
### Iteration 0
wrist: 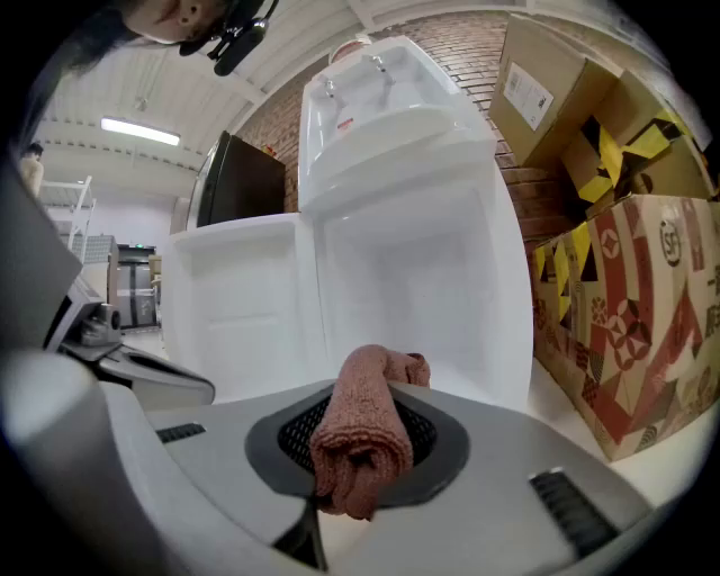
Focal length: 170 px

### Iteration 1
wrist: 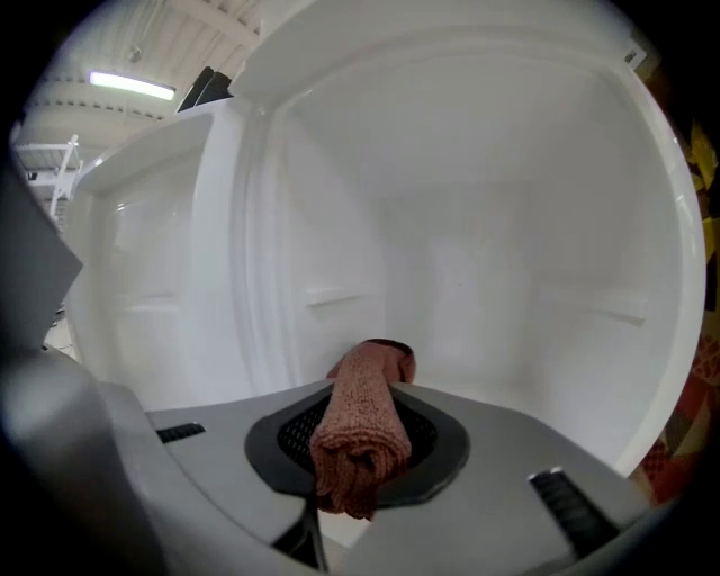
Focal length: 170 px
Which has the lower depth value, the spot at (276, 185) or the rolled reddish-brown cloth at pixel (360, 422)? Looks like the rolled reddish-brown cloth at pixel (360, 422).
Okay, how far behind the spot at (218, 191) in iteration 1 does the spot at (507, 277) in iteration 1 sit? Roughly 84 mm.
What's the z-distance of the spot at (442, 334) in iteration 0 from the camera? That's 340 mm.
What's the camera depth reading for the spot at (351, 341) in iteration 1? 172 mm from the camera.
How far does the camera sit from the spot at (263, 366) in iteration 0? About 265 mm from the camera.
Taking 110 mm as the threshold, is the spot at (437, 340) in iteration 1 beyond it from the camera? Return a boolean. True
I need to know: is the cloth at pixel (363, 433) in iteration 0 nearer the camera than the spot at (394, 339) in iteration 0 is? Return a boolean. True
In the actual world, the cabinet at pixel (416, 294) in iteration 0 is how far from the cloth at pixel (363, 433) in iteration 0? Roughly 345 mm.
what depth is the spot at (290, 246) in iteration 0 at It's about 272 mm away.
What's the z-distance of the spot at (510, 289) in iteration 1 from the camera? Looks like 165 mm.
